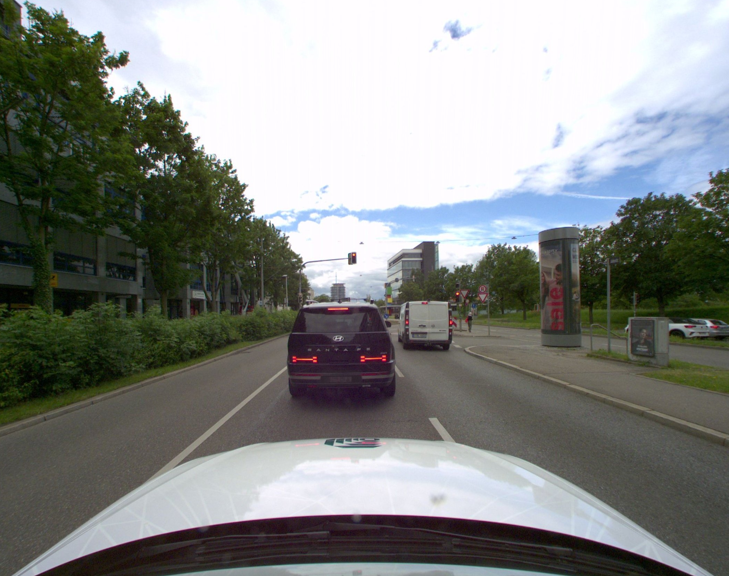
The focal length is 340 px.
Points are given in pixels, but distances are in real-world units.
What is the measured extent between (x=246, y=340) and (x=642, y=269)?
119 ft

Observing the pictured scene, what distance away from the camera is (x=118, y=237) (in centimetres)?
2203

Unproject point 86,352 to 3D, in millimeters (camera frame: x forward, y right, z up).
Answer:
(6751, -5880, -1334)

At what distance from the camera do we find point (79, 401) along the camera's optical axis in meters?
5.80

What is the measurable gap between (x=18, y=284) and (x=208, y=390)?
15314 millimetres

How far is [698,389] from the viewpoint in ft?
19.7

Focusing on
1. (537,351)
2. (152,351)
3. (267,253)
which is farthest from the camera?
(267,253)

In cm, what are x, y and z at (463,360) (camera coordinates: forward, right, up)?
(1043, 302, -221)

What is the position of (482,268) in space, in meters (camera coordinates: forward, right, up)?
(62.89, 21.36, 3.32)

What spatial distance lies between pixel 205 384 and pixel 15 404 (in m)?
3.07

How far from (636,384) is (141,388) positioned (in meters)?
10.2

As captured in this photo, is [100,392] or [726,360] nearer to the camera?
[100,392]

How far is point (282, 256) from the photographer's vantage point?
158 ft

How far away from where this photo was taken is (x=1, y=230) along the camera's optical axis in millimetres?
14469

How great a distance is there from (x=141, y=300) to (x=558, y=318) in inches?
1038

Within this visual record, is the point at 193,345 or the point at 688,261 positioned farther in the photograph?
the point at 688,261

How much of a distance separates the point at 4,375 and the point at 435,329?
11673mm

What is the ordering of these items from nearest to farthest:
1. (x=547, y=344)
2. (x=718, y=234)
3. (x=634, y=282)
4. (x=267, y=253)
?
(x=547, y=344) → (x=718, y=234) → (x=634, y=282) → (x=267, y=253)

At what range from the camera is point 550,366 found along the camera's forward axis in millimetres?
8552

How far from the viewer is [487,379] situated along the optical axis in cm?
750

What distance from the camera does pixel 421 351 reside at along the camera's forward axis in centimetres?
1271

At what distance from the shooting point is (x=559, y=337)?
13.9m
